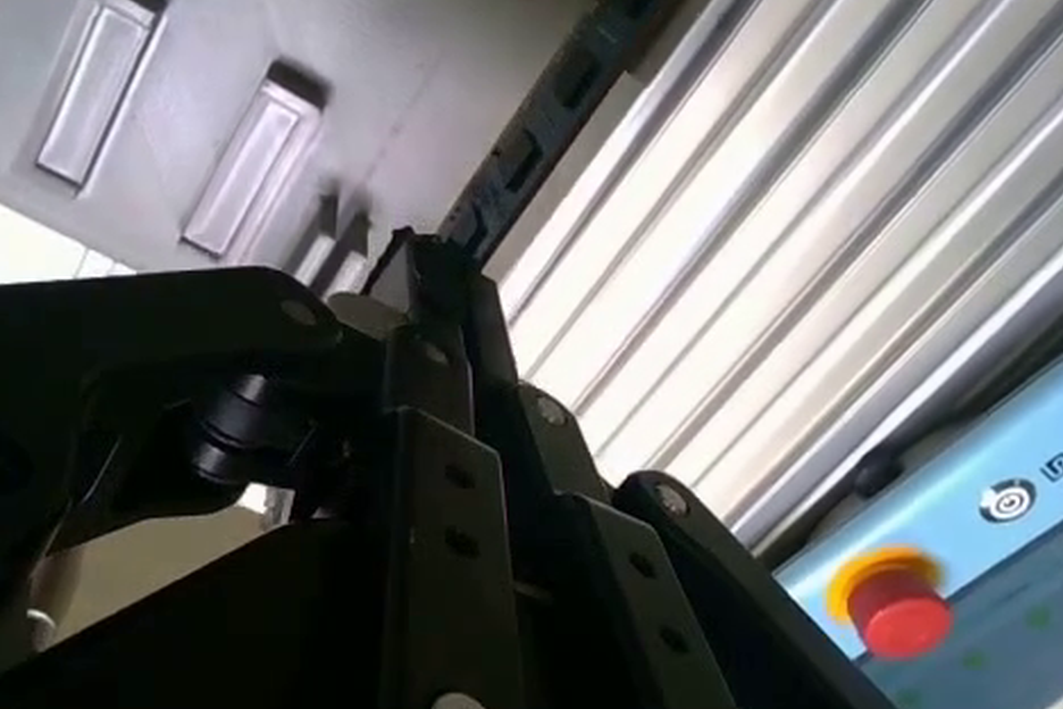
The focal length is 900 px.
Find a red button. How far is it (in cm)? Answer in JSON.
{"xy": [900, 614], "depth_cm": 28.6}
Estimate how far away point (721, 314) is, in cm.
28.8
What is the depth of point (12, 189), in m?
0.25
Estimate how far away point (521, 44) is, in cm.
23.7
